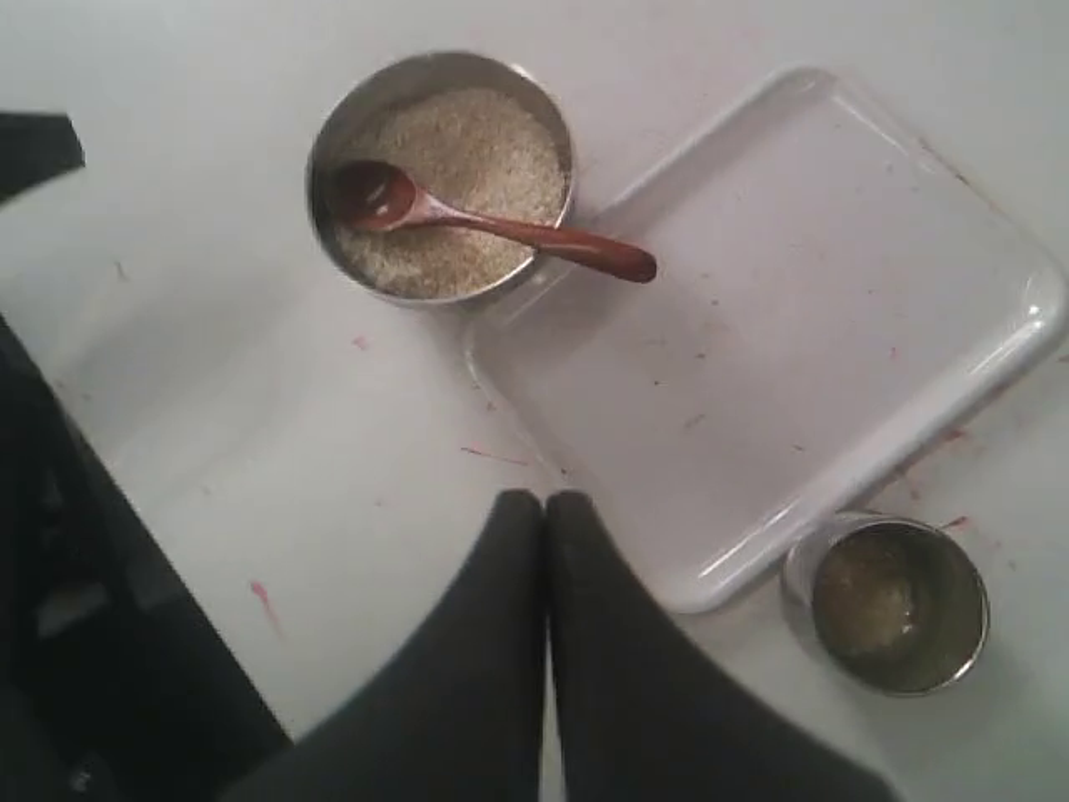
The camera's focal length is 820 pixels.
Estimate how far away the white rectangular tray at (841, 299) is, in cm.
43.3
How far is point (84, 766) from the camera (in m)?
0.413
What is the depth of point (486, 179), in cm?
43.9
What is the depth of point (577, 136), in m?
0.475
